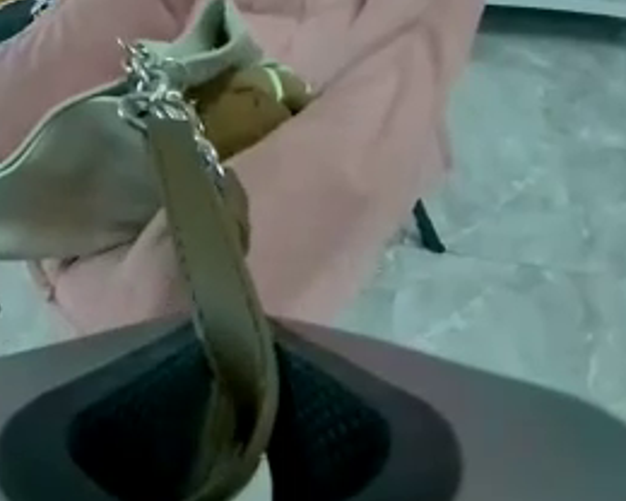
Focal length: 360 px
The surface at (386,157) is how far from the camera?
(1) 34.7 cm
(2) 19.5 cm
2
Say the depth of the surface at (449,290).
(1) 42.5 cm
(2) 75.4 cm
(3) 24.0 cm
2
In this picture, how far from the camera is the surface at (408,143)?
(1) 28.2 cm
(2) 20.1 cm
2
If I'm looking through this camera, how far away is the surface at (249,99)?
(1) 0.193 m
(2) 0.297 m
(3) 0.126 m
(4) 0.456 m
1
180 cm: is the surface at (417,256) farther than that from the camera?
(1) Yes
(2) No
2
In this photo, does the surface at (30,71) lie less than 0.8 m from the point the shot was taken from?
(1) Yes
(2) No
1
